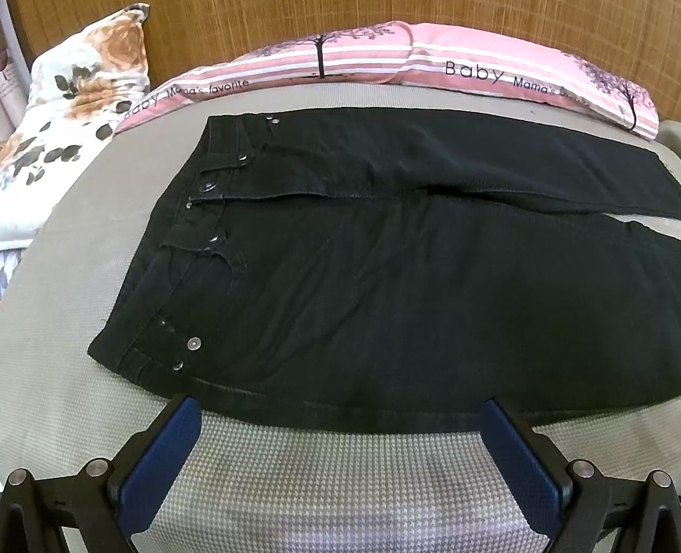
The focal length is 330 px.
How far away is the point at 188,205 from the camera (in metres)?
0.292

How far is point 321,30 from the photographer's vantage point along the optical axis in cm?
54.4

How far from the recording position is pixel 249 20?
52.3cm

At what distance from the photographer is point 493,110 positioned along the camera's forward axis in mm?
414

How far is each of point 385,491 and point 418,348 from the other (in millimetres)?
89

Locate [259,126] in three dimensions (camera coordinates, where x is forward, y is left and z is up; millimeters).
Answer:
(377, 101, 190)

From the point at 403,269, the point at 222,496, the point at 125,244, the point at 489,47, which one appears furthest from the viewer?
the point at 489,47

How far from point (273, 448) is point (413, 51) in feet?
1.718

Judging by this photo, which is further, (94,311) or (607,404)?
(94,311)

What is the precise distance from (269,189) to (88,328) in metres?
0.210

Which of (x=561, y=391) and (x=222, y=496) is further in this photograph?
(x=561, y=391)

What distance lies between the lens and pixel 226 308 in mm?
220

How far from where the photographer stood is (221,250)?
253 millimetres

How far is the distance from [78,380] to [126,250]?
14.1cm

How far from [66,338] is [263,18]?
0.668 metres

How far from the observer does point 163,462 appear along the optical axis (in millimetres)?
76

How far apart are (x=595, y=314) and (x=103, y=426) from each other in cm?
38.3

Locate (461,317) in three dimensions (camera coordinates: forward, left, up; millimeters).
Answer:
(210, -81, -27)

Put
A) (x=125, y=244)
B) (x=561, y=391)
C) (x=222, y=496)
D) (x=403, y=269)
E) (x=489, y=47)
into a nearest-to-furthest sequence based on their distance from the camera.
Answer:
(x=222, y=496)
(x=561, y=391)
(x=403, y=269)
(x=125, y=244)
(x=489, y=47)

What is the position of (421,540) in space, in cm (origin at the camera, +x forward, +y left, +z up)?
(12.8, -4.3, -13.6)

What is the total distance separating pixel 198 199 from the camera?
289 mm

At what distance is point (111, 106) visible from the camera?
1.710 ft
